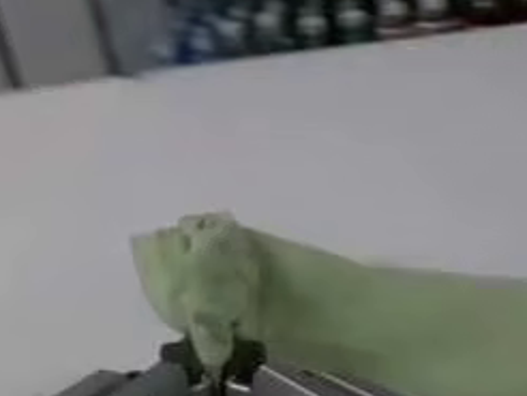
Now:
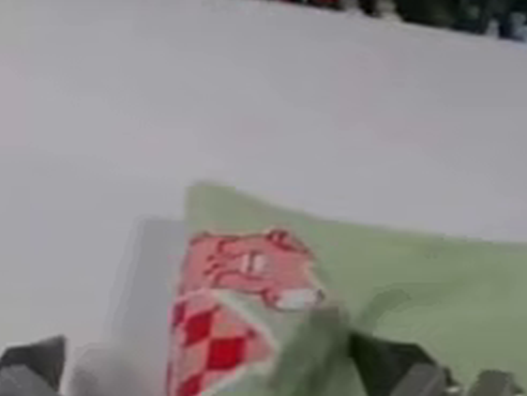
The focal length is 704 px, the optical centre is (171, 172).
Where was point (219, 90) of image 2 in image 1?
[462, 152]
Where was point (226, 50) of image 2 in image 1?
[455, 102]
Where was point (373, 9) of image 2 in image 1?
out of view
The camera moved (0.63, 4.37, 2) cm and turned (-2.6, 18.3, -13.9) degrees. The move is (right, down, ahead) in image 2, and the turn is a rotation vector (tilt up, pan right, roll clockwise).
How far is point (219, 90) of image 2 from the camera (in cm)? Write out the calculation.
In image 1: (462, 152)
Lens distortion: small
With the camera's turn undone = (462, 152) rotated by (2.6, -18.3, 13.9) degrees = (225, 162)
Disparity in y = 162 - 90 = 72 px
Pixels from centre = 162 - 172 = -10 px
Depth = (focal length * move down - pixels from centre * move ahead) / disparity = (704 * 4.37 - (-10) * 2) / 72 = (3076.48 - (-20)) / 72 = 3096.48 / 72 = 43.0 cm
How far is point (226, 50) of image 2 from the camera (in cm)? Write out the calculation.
In image 1: (455, 102)
Lens distortion: small
With the camera's turn undone = (455, 102) rotated by (2.6, -18.3, 13.9) degrees = (230, 115)
Disparity in y = 115 - 50 = 65 px
Pixels from centre = 115 - 172 = -57 px
Depth = (focal length * move down - pixels from centre * move ahead) / disparity = (704 * 4.37 - (-57) * 2) / 65 = (3076.48 - (-114)) / 65 = 3190.48 / 65 = 49.1 cm
